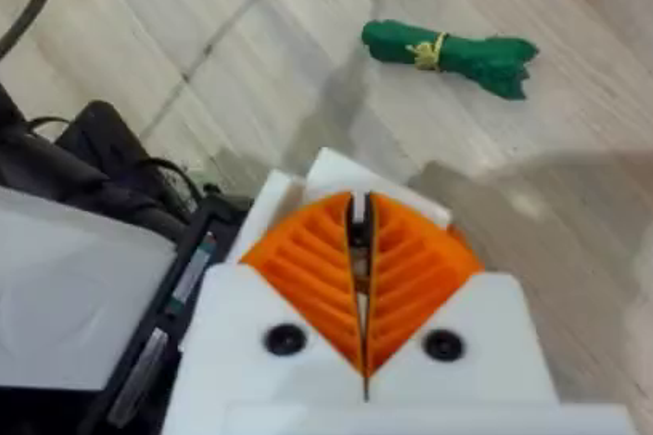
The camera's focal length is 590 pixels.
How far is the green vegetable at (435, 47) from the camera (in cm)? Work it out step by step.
Physical size ≈ 10.1 cm
Endpoints: (364, 28), (529, 73)
Apparent size = √((529 - 364)² + (73 - 28)²) = 171 px
Distance = focal length · physical size / apparent size = 590 · 10.1 / 171 = 34.8 cm
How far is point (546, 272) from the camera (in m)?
0.351
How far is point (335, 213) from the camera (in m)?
0.167
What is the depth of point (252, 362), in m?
0.114
